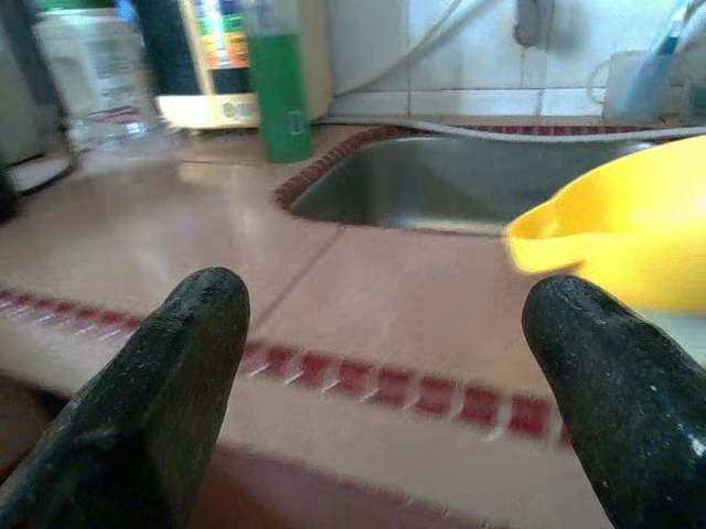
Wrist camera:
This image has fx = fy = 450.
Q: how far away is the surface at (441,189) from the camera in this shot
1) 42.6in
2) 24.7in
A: 2
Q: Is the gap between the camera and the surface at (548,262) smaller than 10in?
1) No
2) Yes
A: 2
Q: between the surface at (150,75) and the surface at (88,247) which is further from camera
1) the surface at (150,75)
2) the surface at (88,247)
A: 1
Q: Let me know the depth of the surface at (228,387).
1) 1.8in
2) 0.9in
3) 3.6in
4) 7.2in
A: 3
